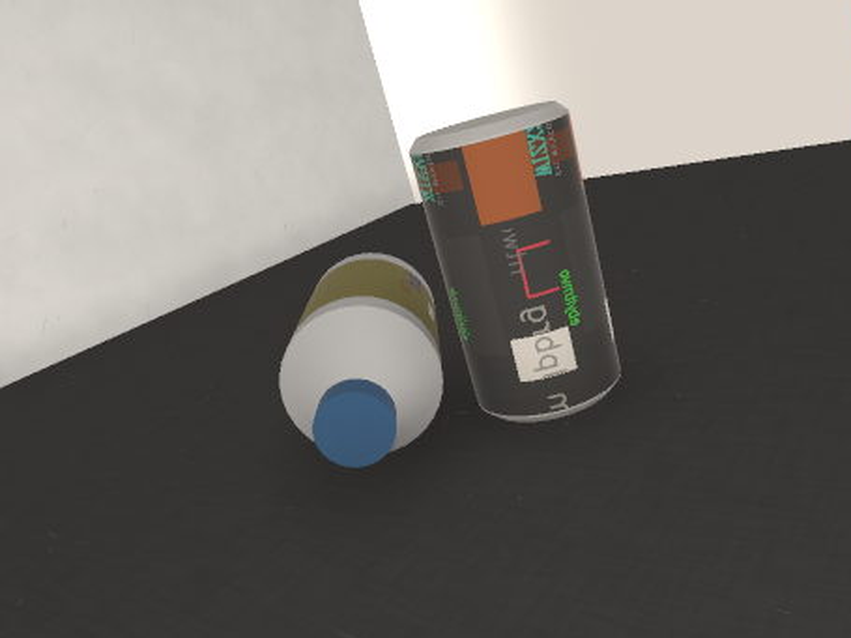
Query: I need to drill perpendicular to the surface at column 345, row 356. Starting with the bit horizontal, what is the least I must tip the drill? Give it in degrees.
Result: 55°
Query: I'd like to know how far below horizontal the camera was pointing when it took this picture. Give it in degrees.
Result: 16°
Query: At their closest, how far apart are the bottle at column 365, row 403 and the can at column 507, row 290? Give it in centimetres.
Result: 1.0 cm
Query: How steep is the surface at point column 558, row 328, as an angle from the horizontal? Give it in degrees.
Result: 90°
